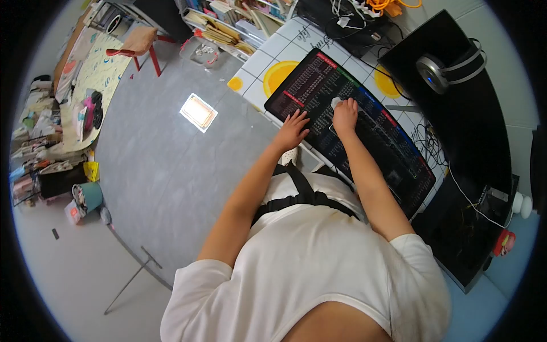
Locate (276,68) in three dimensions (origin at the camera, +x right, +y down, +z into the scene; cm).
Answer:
(-1.3, -34.1, 51.8)

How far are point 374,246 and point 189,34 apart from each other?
2.01 meters

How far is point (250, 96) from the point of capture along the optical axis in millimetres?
535

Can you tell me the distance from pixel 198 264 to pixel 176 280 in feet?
0.17

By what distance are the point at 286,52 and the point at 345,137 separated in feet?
1.19

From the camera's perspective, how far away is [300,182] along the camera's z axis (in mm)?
388

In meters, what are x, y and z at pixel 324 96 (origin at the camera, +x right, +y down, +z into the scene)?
(0.144, -0.239, 0.525)

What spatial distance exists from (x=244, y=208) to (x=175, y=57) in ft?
5.69

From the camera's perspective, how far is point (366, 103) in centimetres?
52.2

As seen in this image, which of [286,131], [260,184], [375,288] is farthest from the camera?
[286,131]

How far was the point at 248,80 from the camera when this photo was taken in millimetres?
527

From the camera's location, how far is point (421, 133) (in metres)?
0.51

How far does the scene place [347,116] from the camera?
17.48 inches

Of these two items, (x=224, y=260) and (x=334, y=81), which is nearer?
(x=224, y=260)

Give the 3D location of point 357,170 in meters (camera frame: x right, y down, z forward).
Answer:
(0.162, 0.001, 0.348)

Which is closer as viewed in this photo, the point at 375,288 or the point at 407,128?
the point at 375,288

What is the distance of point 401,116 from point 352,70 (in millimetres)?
247

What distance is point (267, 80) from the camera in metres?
0.52

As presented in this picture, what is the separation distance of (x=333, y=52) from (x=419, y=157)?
513mm

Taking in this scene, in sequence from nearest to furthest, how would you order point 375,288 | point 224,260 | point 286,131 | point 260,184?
point 375,288 < point 224,260 < point 260,184 < point 286,131

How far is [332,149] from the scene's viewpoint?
55.4 cm

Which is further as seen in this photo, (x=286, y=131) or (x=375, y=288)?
(x=286, y=131)

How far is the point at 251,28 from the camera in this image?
78.7 cm
